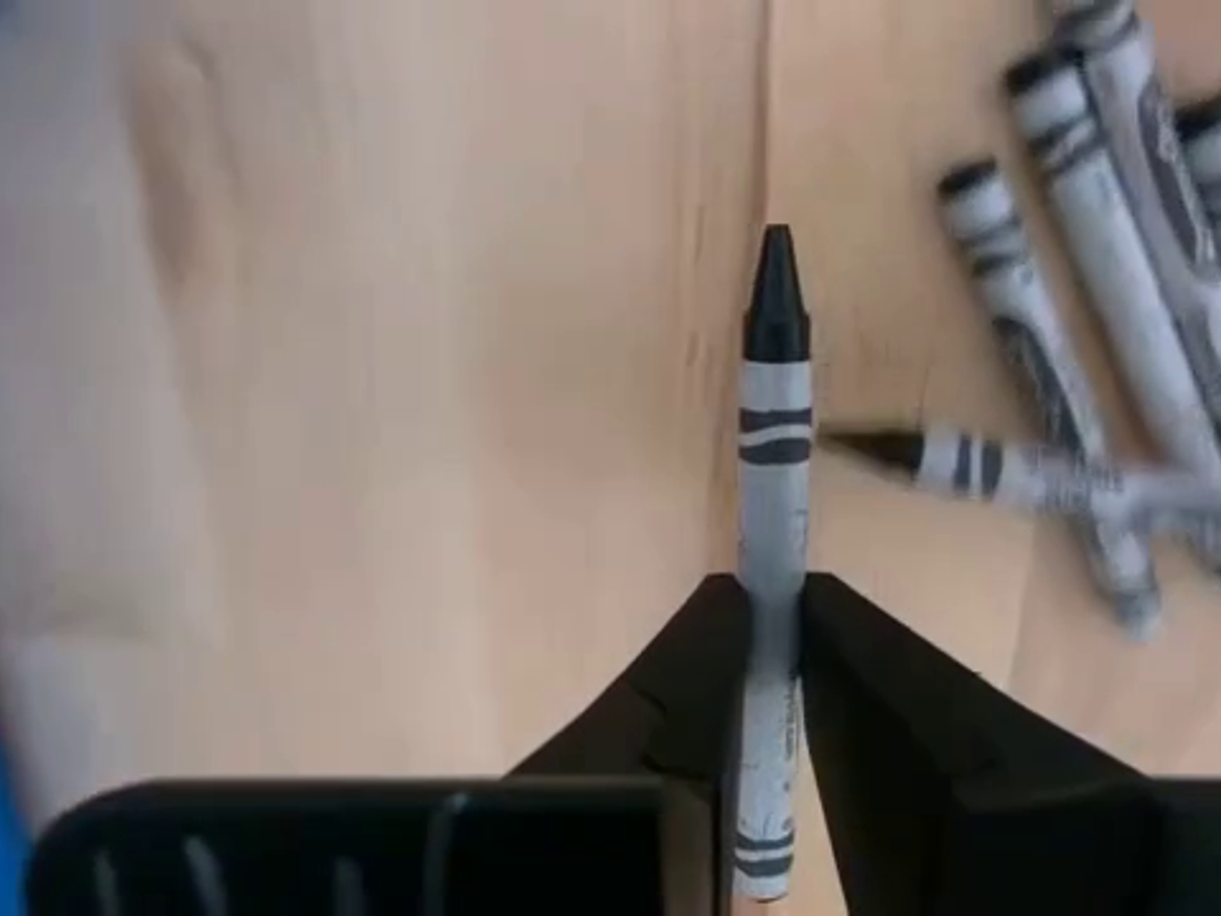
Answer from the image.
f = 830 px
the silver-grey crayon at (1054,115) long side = 2.4 inches
